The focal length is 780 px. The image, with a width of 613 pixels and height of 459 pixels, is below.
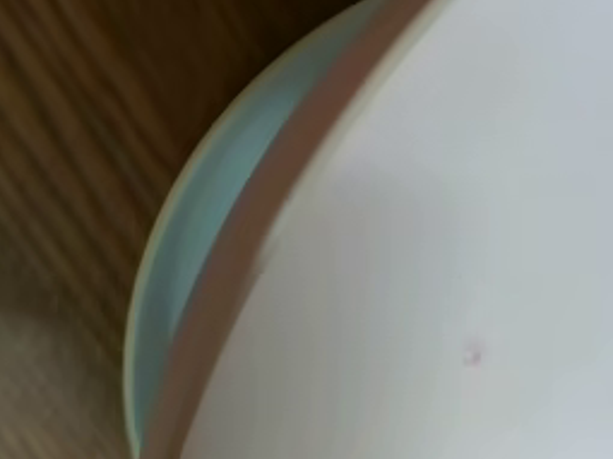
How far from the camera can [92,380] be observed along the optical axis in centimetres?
19.5

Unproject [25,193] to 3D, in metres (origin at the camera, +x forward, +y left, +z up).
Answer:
(0.179, 0.067, 0.009)

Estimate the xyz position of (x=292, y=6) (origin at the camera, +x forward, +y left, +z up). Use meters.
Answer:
(0.191, 0.004, 0.053)

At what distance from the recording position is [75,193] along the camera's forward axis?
18.3cm

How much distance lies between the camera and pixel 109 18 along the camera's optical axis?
17.7 cm

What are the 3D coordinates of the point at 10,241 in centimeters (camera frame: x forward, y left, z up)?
(18.0, 7.1, -0.3)

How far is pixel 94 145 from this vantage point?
182mm

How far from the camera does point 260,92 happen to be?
7.46 inches

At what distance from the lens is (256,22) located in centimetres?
18.9

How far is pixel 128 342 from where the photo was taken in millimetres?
194

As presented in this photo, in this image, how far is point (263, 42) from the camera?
190 mm

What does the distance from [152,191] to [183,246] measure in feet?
0.05

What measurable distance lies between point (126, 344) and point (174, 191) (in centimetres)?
4.1

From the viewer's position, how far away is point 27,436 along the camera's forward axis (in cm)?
19.2
